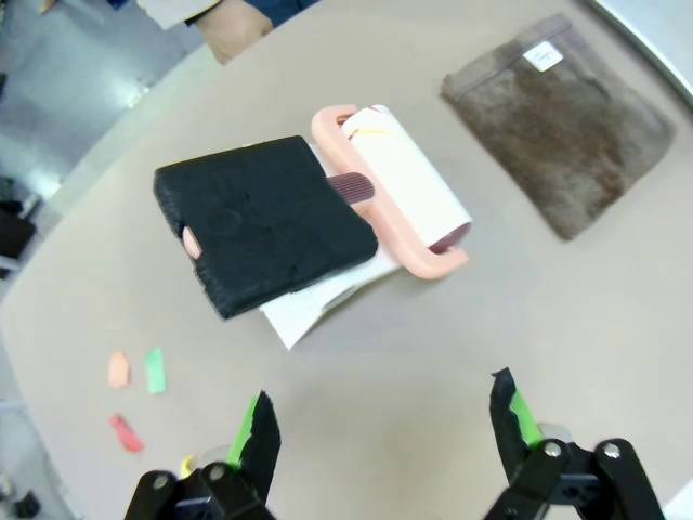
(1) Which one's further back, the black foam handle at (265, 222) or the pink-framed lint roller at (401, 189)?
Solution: Farther: the pink-framed lint roller
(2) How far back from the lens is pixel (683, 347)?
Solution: The camera is 0.238 metres from pixel (683, 347).
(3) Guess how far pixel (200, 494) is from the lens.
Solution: Depth: 0.081 metres.
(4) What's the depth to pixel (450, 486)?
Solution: 0.257 metres or so.
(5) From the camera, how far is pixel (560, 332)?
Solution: That's 0.260 metres.
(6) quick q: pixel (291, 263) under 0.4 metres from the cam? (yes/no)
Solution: Yes.
